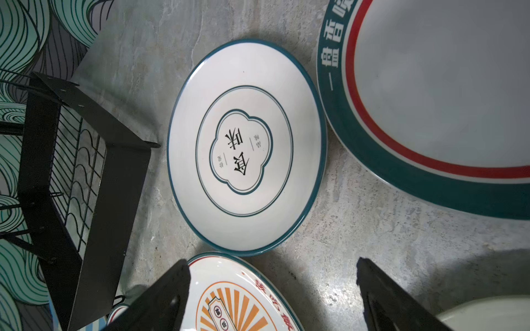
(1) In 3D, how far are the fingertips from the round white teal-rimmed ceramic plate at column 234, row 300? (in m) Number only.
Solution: 0.154
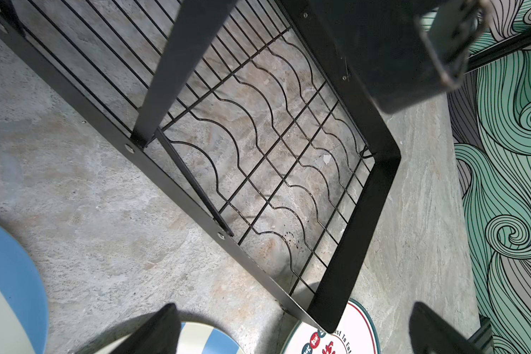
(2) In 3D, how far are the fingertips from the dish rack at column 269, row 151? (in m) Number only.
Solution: 0.214
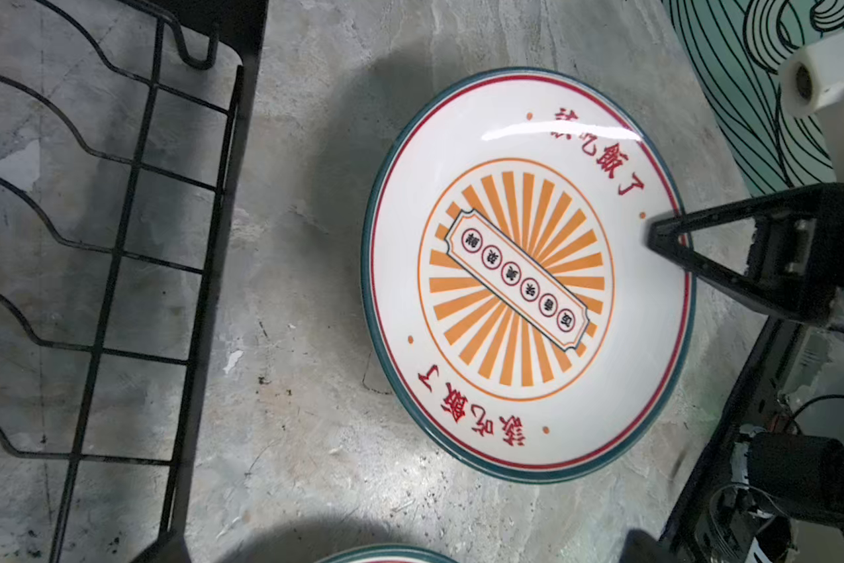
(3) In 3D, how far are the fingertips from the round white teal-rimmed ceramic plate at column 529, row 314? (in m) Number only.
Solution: 0.174
